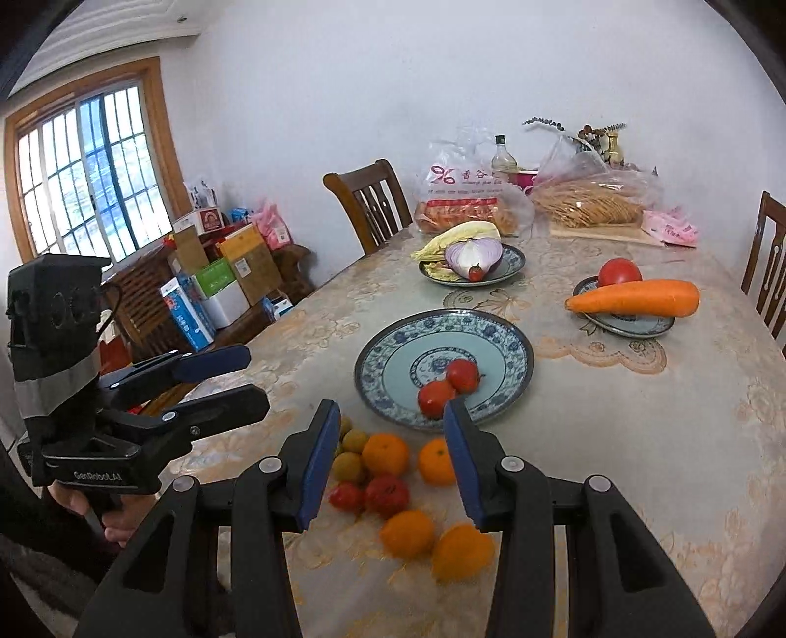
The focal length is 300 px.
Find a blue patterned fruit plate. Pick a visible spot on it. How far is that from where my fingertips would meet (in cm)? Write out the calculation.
Where the fingertips would meet: at (396, 412), depth ≈ 12.9 cm
Blue patterned fruit plate: at (413, 351), depth ≈ 33.0 cm
Forward = object depth - fingertip depth = 33.0 - 12.9 = 20.1 cm
Right of the fingertips ≈ 2.0 cm
Down from the fingertips ≈ -1.3 cm
Straight-line distance = √(forward² + right² + down²) = √(20.1² + 2.0² + (-1.3)²) = 20.2 cm
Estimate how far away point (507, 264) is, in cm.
46.2
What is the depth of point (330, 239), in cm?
166.1
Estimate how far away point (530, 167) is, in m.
0.971
